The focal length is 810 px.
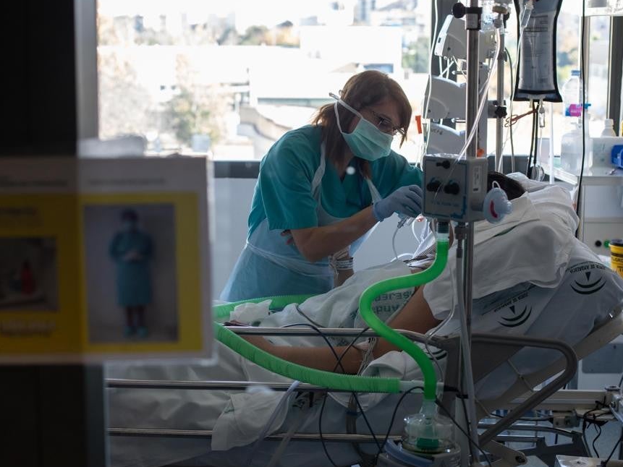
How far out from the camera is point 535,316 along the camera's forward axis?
6.42 ft

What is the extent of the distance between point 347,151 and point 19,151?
1.87 meters

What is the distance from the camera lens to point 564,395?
2532 millimetres

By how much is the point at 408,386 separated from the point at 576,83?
77.6 inches

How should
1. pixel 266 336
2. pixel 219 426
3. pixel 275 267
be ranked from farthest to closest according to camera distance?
pixel 275 267 > pixel 266 336 > pixel 219 426

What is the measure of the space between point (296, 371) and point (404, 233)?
2.07m

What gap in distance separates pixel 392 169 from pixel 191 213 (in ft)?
6.75

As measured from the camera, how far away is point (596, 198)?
356 centimetres

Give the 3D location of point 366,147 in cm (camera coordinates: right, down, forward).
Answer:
(16, -25, 240)

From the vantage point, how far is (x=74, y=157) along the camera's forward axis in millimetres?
687

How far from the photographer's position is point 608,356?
328 cm

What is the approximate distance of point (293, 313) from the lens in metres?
2.24

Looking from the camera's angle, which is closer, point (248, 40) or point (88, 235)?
point (88, 235)

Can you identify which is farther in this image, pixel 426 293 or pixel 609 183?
pixel 609 183

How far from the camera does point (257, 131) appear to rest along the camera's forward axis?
3496mm

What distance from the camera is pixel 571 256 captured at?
2015 millimetres

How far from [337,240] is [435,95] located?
0.55 metres

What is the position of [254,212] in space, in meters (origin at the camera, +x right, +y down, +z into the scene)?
(-0.18, -0.07, 2.62)

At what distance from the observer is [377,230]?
12.0 feet

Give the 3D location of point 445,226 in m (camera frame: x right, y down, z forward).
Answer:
(0.25, -0.01, 1.56)

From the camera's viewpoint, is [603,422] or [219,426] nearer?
[219,426]

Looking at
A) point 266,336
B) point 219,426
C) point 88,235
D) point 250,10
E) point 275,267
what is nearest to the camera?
point 88,235

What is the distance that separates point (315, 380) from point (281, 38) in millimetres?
2169
